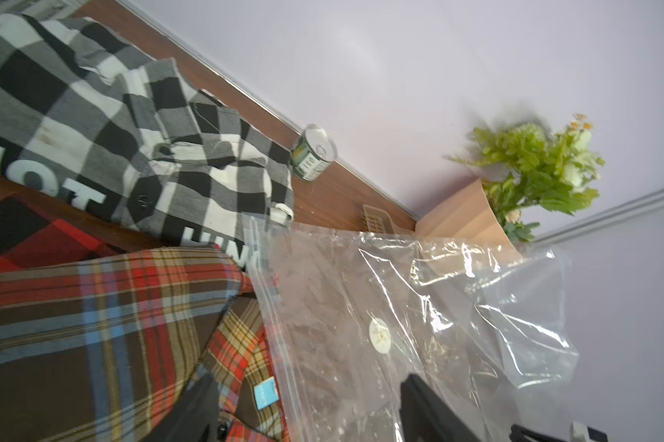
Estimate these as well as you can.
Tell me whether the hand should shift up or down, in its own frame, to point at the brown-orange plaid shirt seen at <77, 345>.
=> Down
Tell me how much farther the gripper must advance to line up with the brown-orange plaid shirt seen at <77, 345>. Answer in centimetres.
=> Roughly 4.7 cm
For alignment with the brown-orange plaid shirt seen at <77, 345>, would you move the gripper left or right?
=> Left
